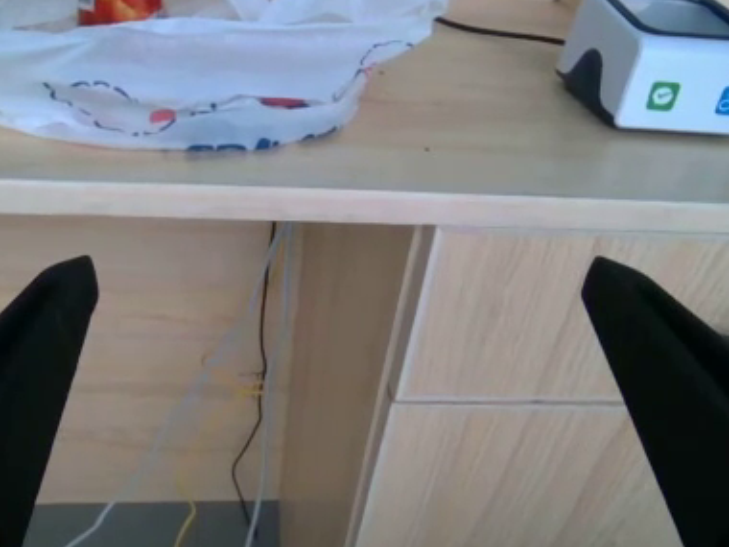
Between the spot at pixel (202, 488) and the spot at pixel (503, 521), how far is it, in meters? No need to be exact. 0.76 meters
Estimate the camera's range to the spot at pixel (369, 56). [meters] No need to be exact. 0.35 meters
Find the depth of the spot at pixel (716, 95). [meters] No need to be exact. 0.42 meters
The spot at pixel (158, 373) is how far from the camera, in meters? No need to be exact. 0.95 meters
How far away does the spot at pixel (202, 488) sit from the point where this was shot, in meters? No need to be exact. 1.13 meters
